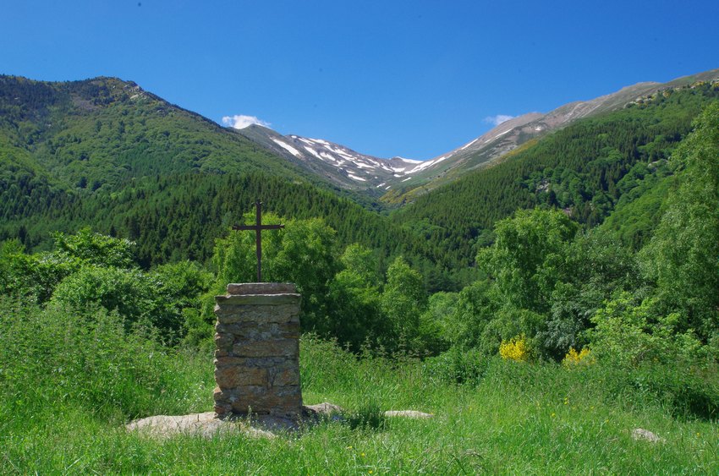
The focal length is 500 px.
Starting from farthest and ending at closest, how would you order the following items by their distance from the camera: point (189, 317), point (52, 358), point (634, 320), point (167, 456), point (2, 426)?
1. point (189, 317)
2. point (634, 320)
3. point (52, 358)
4. point (2, 426)
5. point (167, 456)

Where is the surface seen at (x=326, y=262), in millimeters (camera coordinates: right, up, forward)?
(-1940, -1461, 29625)

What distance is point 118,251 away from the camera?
2906cm

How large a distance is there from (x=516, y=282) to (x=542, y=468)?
82.5 ft

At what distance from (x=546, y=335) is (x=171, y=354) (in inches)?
805

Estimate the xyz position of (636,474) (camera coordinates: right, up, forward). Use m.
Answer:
(2.54, -2.17, 4.55)

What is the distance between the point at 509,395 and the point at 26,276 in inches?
922

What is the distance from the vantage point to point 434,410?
7.36 m

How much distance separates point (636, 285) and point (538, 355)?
565 cm

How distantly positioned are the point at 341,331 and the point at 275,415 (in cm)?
2158

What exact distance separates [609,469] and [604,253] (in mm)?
22181

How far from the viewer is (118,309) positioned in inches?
677

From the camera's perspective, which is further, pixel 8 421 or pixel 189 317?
pixel 189 317

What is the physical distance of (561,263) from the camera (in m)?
26.6

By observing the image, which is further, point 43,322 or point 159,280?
point 159,280

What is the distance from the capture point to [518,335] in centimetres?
2655

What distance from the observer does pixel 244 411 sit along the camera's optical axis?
20.1 ft

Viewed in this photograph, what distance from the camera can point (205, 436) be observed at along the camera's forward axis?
16.0 ft

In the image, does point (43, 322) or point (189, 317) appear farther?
point (189, 317)

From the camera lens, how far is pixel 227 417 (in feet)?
19.5

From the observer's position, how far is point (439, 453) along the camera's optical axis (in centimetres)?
437

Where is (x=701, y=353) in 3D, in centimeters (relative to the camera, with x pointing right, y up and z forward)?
(1029, -349, 1496)

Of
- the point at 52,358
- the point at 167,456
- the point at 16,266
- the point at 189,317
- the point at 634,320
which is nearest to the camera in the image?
the point at 167,456
